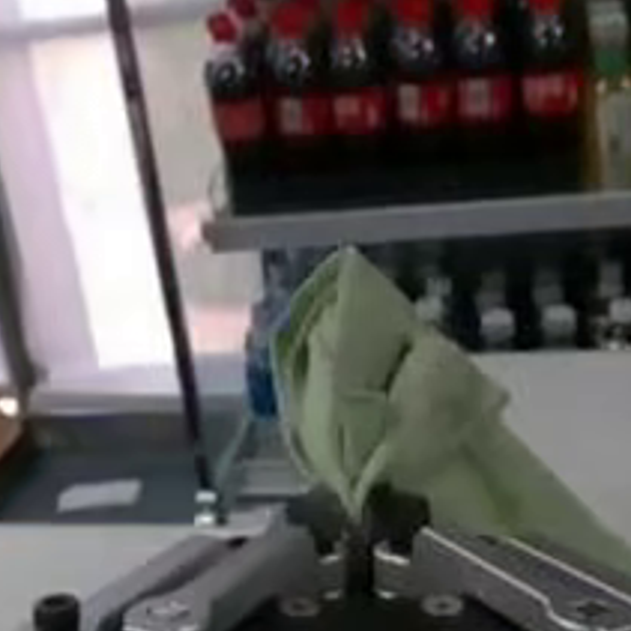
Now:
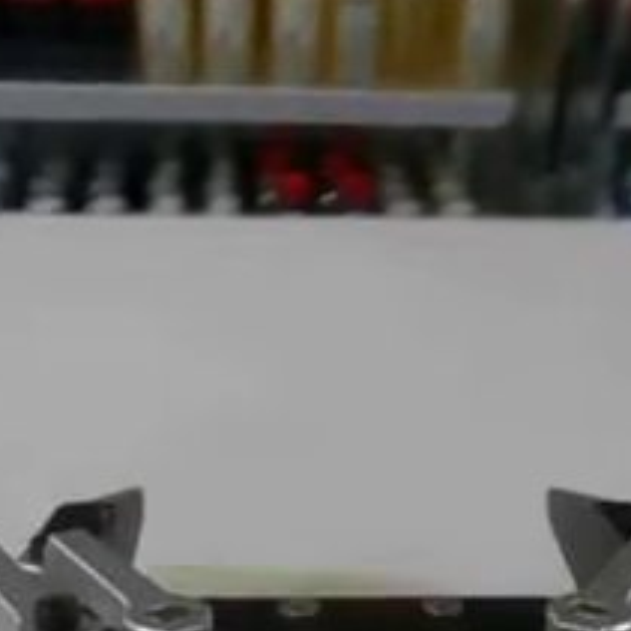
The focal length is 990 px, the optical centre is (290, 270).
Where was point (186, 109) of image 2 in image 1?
out of view
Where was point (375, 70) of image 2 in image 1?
out of view
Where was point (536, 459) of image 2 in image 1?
out of view
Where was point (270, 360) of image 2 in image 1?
out of view
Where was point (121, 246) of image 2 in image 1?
out of view
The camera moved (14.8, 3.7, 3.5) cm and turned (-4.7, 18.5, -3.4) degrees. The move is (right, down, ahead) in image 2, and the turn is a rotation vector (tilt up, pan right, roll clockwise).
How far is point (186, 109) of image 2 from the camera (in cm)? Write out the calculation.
In image 1: out of view, so can't triangulate
Estimated depth: about 110.4 cm
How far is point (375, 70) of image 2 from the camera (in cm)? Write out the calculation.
In image 1: out of view, so can't triangulate
Estimated depth: about 113.0 cm
